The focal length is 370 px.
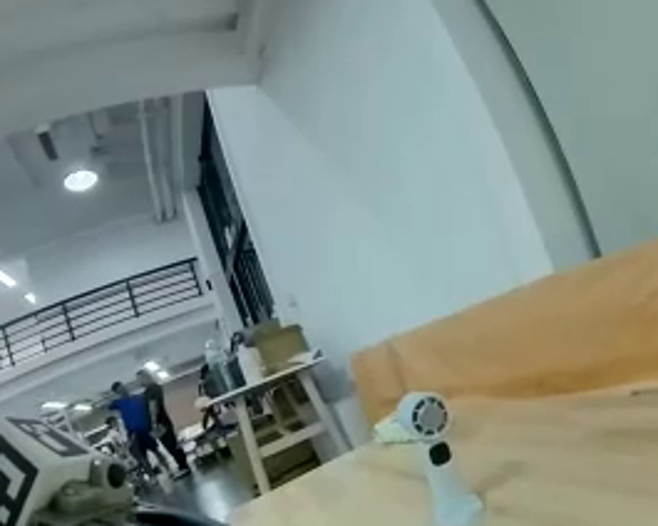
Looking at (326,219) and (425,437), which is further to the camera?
(326,219)

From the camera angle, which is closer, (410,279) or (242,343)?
(410,279)

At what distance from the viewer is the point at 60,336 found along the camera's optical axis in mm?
5581

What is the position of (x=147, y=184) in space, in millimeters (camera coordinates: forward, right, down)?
(6670, -3114, -1444)

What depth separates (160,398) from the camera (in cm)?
490.4

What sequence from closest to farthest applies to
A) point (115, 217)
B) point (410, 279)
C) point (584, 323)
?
point (584, 323)
point (410, 279)
point (115, 217)

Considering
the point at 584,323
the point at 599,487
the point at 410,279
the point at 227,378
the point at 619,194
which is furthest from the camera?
the point at 227,378

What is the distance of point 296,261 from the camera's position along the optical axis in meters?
2.379

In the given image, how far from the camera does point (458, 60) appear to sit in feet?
3.101

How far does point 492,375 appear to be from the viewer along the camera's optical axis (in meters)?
0.937

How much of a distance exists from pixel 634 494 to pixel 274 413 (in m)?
2.416

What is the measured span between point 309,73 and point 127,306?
5589mm

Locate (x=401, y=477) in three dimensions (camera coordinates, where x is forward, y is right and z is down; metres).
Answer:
(0.607, 0.125, 0.393)

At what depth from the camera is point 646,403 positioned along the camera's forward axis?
45.8 centimetres

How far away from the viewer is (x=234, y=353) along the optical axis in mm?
1817

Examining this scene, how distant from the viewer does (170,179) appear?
6.482 metres

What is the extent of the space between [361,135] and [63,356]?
6161mm

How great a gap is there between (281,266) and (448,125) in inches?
71.33

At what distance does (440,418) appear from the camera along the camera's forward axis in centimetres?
40.8

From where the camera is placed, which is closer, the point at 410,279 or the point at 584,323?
the point at 584,323

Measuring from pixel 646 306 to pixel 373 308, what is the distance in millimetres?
1164

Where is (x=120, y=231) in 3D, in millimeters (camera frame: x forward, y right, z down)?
(6421, -3522, -661)

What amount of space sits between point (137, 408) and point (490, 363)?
5.037 metres
